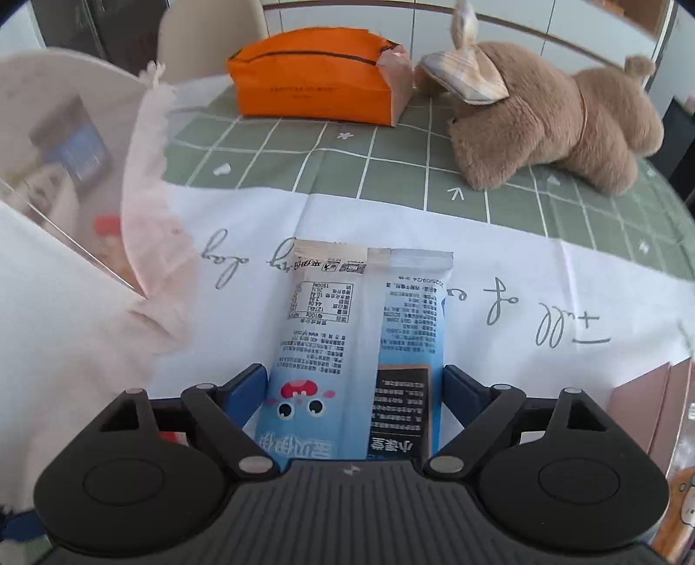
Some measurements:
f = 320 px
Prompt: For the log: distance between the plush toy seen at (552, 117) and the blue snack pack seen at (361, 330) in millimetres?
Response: 202 mm.

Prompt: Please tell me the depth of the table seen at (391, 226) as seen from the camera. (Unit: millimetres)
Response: 205 mm.

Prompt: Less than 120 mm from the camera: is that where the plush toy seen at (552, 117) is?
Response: No.

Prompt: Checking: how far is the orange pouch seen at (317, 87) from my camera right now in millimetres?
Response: 232 mm.

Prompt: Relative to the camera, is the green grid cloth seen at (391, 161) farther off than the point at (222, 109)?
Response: No.

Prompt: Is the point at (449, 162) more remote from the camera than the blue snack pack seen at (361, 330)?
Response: Yes.

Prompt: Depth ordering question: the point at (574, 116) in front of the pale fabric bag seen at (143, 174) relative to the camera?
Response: Yes.

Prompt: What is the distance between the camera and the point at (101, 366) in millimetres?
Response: 145 mm.

